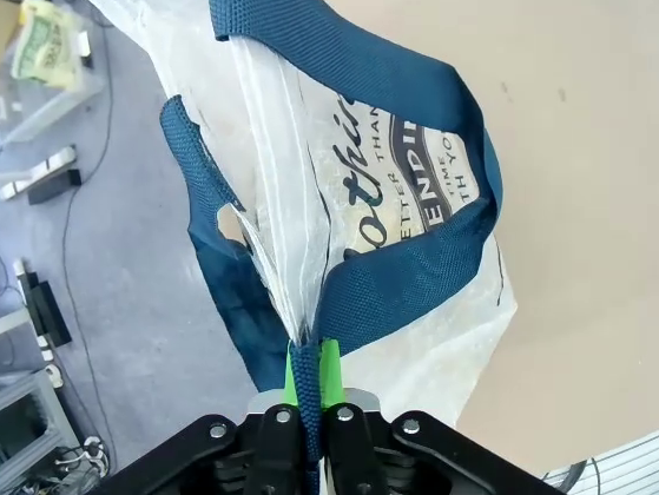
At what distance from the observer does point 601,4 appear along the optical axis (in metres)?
0.323

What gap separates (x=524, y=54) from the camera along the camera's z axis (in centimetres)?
35.1

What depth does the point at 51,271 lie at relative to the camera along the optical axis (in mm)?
1516

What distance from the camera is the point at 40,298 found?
151.2cm

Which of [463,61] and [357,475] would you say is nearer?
[357,475]

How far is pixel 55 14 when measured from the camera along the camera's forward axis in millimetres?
1109

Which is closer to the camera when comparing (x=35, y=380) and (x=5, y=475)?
(x=5, y=475)

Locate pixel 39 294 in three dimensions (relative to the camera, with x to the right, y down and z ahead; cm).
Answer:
(-123.0, 17.3, 150.9)

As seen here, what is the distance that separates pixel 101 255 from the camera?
57.35 inches

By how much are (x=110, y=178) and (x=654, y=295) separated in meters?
1.572

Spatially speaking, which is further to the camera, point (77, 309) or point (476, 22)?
point (77, 309)

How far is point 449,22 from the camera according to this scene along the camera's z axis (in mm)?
359

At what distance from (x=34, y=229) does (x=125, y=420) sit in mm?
899

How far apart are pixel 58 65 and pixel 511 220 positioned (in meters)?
1.506

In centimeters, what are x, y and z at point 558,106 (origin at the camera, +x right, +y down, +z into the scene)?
(21.6, -13.8, 35.2)

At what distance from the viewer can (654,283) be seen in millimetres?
353

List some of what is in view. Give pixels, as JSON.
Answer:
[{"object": "blue strap", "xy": [408, 284]}]

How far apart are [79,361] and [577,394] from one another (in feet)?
5.951
